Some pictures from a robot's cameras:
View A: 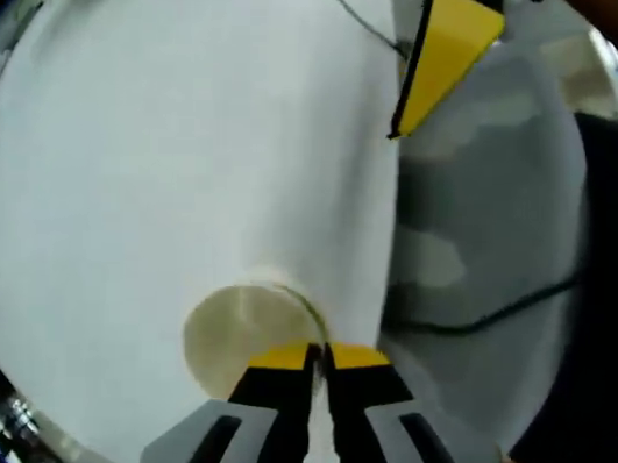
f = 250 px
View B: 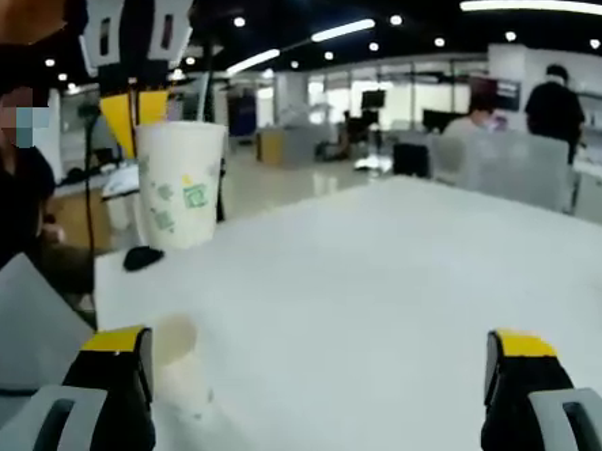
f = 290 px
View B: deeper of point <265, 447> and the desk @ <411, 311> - the desk @ <411, 311>
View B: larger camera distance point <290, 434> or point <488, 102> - point <488, 102>
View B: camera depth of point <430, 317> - 0.376 m
